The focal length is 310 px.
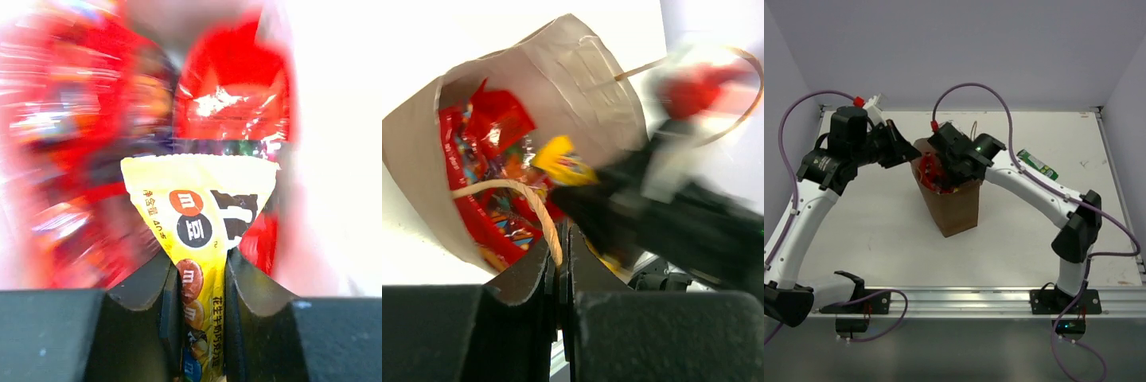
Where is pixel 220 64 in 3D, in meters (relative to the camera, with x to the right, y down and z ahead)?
(0.019, -0.079, 0.195)

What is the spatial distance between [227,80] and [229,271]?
0.139 meters

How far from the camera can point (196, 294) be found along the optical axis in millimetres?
95

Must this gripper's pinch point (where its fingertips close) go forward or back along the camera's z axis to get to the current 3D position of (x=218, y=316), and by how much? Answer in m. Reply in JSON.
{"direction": "back", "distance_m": 0.053}

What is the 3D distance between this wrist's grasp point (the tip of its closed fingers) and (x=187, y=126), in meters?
0.081

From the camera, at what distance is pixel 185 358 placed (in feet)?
0.327

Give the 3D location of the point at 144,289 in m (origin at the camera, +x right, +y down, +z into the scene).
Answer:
(-0.012, 0.025, 0.080)

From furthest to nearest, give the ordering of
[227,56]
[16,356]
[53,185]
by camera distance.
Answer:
1. [227,56]
2. [53,185]
3. [16,356]

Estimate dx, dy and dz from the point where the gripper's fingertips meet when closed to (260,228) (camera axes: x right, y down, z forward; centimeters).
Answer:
(4.5, 0.7, 7.2)

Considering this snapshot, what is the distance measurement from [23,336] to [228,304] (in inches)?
1.65

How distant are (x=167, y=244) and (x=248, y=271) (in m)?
0.027

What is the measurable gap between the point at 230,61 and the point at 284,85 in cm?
3.8

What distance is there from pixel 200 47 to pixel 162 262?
14.5 cm

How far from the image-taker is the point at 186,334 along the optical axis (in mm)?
101

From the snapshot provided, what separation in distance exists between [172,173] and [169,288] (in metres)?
0.041

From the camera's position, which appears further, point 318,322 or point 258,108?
point 258,108

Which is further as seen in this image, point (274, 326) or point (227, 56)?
point (227, 56)

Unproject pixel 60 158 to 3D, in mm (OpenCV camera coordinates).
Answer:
(-63, -16, 154)

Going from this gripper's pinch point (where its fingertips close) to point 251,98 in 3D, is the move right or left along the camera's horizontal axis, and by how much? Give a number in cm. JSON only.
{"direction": "right", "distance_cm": 3.4}

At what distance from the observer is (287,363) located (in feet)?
0.109

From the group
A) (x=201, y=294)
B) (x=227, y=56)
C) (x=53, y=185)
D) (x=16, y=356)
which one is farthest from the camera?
(x=227, y=56)

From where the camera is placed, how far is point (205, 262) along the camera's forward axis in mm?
97

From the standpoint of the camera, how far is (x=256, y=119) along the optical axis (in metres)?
0.201

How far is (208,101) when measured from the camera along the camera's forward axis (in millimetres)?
199

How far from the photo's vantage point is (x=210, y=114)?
0.200m

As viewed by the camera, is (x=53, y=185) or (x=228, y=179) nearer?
(x=228, y=179)

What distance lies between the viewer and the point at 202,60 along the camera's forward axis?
0.196 metres
